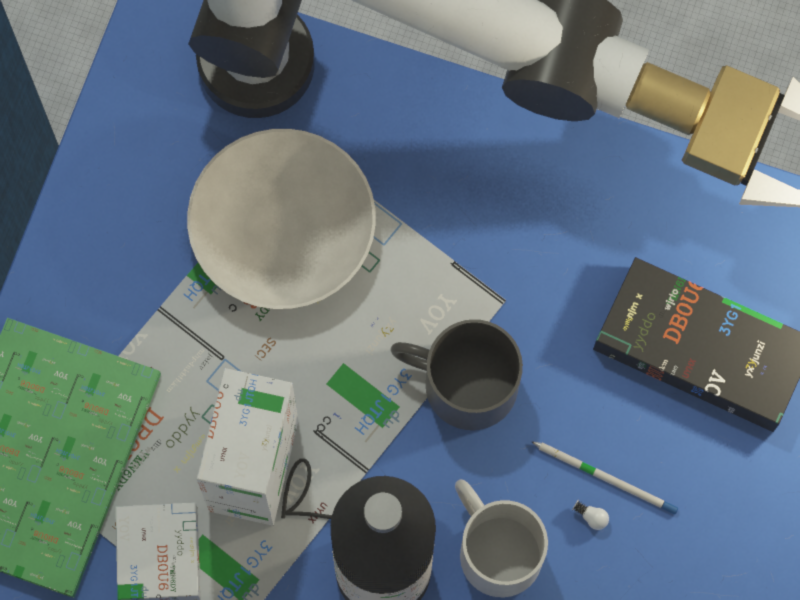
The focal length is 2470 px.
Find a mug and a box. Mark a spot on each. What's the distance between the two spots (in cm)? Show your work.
Mug: at (468, 373), depth ≈ 231.8 cm
Box: at (702, 344), depth ≈ 229.5 cm
Gap across the image ≈ 21.9 cm
Depth gap = 231.8 - 229.5 = 2.3 cm
Straight-line distance = √(gap across the image² + depth gap²) = √(21.9² + 2.3²) = 22.0 cm
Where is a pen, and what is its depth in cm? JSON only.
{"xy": [606, 477], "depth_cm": 229.2}
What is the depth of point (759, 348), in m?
2.29
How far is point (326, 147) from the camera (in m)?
2.34
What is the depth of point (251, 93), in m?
2.36
